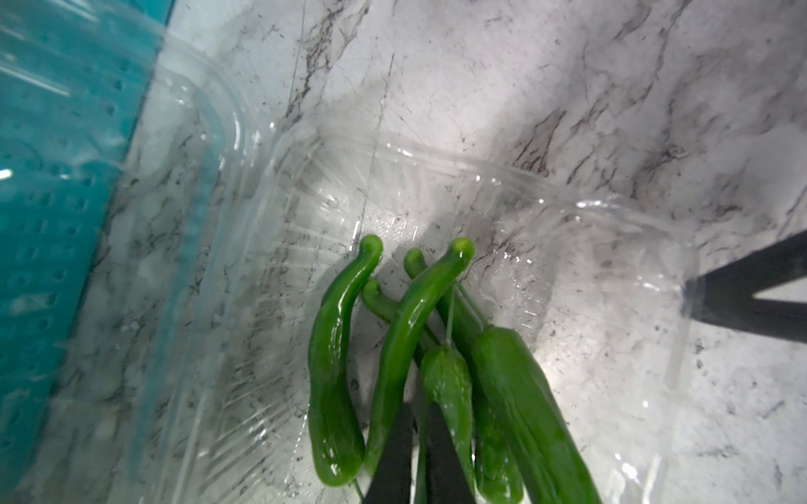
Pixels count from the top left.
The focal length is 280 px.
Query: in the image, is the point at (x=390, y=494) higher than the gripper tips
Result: No.
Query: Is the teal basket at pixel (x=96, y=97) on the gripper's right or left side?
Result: I'm going with left.
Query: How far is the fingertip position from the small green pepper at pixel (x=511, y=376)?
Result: The fingertips are 0.04 m from the small green pepper at pixel (x=511, y=376).
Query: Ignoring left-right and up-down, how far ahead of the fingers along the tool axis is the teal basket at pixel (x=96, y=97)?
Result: 0.08 m from the fingertips.
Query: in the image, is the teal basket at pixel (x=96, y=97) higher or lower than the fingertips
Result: The teal basket at pixel (x=96, y=97) is higher in the image.
